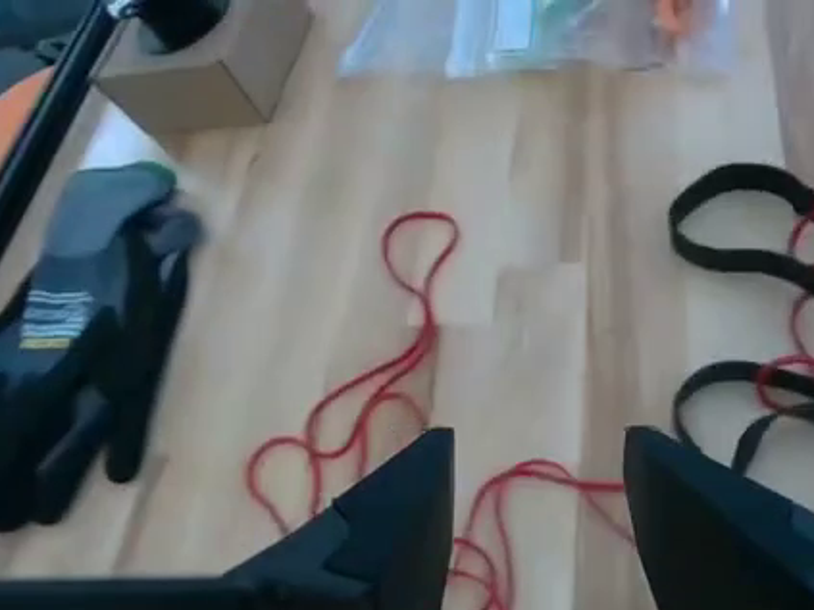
The hand-frame displacement from the fingertips to the small cardboard box at column 204, row 87 is 19.1 cm left, 7.9 cm up and 32.7 cm forward.
For alignment with the glove at column 43, row 391, the direction of travel is left.
Depth-wise, along the approach, the glove at column 43, row 391 lies in front of the fingers by 20.3 cm.
